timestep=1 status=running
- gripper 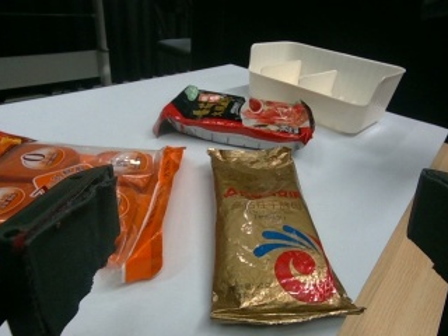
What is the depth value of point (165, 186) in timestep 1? 0.276 m
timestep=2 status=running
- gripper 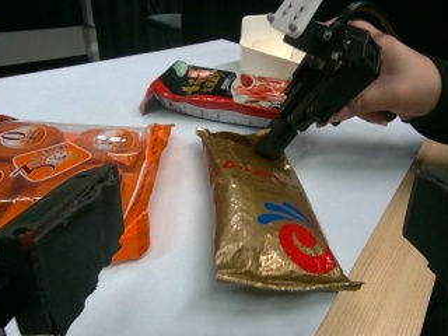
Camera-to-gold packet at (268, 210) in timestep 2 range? 0.215 m
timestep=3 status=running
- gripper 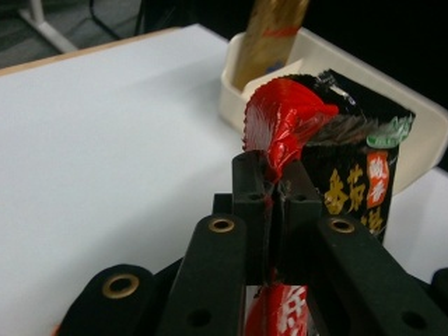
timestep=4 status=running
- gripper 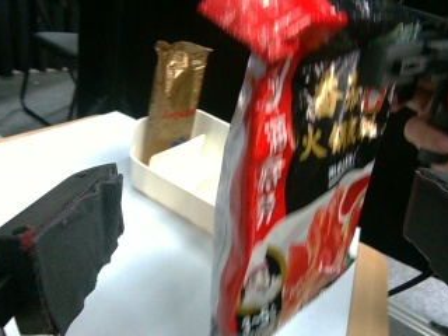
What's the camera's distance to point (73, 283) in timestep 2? 0.071 m
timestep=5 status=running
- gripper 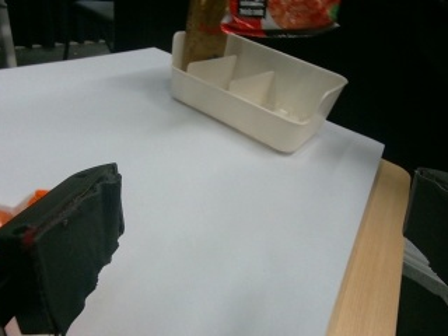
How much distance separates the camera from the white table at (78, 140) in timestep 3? 0.301 m
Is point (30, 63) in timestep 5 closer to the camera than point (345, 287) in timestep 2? No
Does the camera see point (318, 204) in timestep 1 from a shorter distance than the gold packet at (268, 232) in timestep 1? No
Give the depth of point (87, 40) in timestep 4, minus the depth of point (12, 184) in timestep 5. 1.049 m
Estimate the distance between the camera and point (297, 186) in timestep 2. 0.254 m
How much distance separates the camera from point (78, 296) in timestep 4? 0.072 m
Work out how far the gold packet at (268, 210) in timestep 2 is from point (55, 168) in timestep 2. 0.167 m
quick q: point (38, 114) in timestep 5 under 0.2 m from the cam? No
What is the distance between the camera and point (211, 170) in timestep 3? 0.315 m
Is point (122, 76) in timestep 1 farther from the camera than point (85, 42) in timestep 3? Yes
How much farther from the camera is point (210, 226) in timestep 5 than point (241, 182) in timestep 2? 0.037 m
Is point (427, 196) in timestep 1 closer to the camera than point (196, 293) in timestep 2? Yes
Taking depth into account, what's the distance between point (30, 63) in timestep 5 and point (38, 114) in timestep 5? 1.946 m
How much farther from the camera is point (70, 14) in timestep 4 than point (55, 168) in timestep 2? 1.831 m
